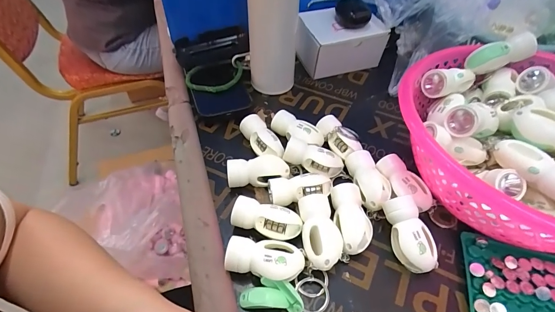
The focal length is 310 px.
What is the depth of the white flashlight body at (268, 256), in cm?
27.0
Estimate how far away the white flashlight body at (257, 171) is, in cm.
33.7
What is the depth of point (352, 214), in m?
0.286
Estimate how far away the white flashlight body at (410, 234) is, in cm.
28.3
